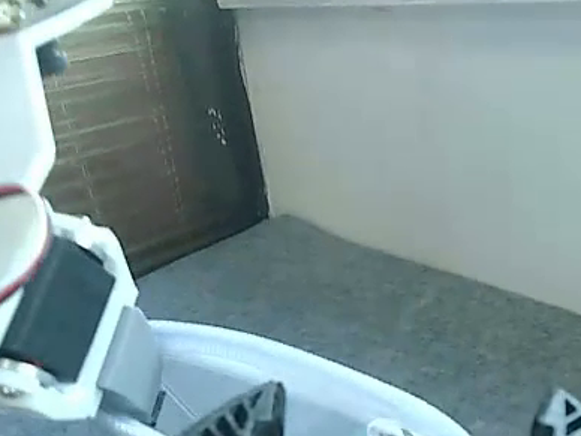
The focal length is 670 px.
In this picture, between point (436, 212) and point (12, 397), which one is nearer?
point (12, 397)

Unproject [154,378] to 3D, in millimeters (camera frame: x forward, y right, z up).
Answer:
(240, -48, -57)

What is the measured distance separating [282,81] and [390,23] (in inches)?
7.06

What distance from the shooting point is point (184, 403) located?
245mm

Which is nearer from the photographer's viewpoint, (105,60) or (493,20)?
(493,20)

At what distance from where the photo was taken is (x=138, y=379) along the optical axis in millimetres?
229

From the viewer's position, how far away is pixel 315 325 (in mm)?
589

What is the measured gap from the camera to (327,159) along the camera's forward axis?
73.1cm

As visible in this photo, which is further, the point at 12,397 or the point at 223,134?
the point at 223,134

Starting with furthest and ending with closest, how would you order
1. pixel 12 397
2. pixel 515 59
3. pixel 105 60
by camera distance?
pixel 105 60
pixel 515 59
pixel 12 397

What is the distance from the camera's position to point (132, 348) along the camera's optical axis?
228mm

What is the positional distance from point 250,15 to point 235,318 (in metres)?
0.339

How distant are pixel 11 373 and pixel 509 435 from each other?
330mm

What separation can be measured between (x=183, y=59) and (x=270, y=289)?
10.96 inches

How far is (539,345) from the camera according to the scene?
0.507 m

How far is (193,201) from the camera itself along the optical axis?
0.805 m

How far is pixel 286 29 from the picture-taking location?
717mm

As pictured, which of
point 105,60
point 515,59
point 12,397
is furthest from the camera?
point 105,60

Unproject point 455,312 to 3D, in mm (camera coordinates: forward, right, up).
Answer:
(571, 143, -81)

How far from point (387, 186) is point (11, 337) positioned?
0.508 meters

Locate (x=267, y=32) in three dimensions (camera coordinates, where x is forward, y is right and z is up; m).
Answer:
(0.745, -0.024, 0.197)

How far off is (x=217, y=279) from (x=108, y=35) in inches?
10.55

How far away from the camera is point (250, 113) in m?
0.826
